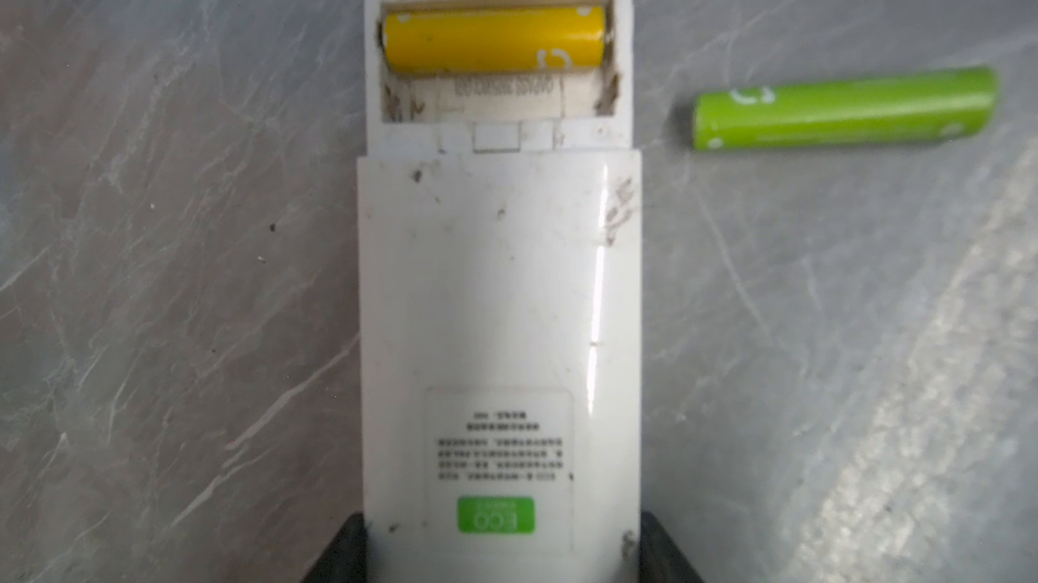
> For the green battery at [930, 106] to have a larger x coordinate than the yellow battery at [528, 38], which way must the x-axis increase across the image: right or left?
right
> If the robot exchanged the positions of the yellow battery at [528, 38] and the green battery at [930, 106], would the yellow battery at [528, 38] appear on the right or left of the green battery at [930, 106]?
right
